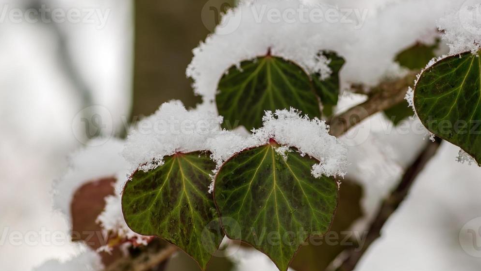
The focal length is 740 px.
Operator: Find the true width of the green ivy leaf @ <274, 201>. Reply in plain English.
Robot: The span of the green ivy leaf @ <274, 201> from edge to edge is 4.5 cm.
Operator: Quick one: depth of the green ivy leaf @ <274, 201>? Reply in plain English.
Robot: The green ivy leaf @ <274, 201> lies at roughly 27.1 cm from the camera.
